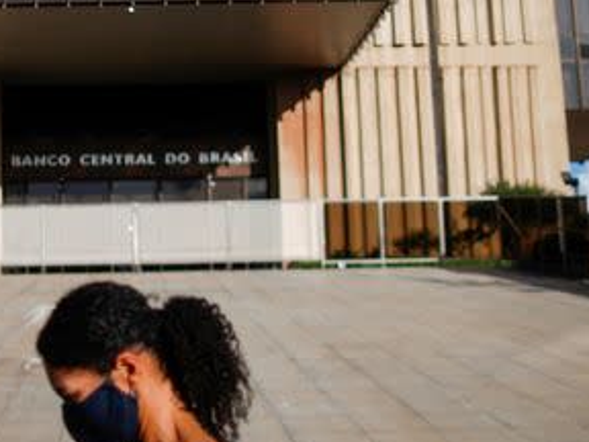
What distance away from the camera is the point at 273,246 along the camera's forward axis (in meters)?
25.0

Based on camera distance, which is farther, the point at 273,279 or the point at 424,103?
the point at 424,103

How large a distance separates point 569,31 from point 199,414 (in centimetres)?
4052

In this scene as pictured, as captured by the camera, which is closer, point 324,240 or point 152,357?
point 152,357

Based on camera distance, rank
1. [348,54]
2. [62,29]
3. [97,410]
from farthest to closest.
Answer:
1. [348,54]
2. [62,29]
3. [97,410]

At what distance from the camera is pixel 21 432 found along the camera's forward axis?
694 centimetres

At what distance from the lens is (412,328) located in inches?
510

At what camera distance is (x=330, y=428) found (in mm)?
7535

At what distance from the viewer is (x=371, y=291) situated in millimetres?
17780

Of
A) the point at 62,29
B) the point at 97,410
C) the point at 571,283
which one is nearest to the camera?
the point at 97,410

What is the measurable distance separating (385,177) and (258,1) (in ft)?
31.7

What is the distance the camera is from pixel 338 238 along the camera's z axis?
27.5 metres

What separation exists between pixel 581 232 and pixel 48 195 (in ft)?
61.2

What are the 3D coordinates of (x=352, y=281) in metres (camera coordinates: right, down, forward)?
(1.24, 1.38, 20.01)

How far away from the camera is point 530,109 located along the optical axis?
32068 mm

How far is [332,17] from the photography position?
25.9 m

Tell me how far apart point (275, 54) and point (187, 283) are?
12.2 meters

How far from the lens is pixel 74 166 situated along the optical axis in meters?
30.4

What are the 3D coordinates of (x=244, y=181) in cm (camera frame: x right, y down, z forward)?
(-206, -159, 3199)

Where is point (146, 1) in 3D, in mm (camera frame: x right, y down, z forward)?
(-4502, -6722, 23851)

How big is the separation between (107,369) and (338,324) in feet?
38.1

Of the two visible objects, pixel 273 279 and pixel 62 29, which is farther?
pixel 62 29

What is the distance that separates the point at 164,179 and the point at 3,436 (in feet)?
81.9
